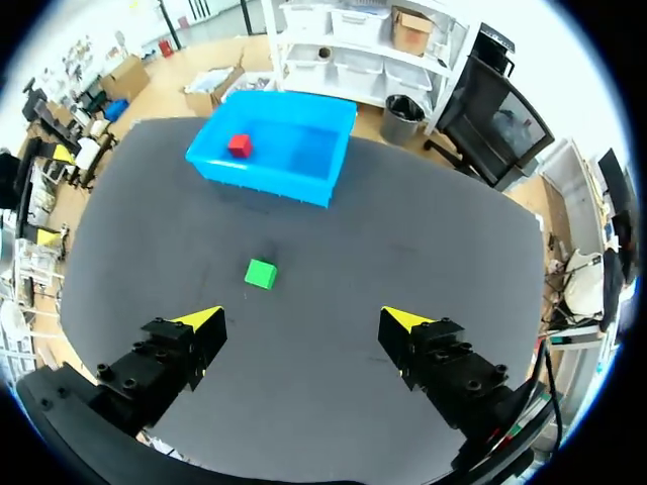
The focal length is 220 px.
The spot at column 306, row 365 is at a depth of 24.0 centimeters.
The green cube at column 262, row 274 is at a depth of 24.9 centimeters.
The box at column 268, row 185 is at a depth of 28.8 centimeters.
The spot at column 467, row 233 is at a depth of 28.6 centimeters.
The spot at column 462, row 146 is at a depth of 77.4 centimeters.
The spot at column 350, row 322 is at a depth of 25.6 centimeters.
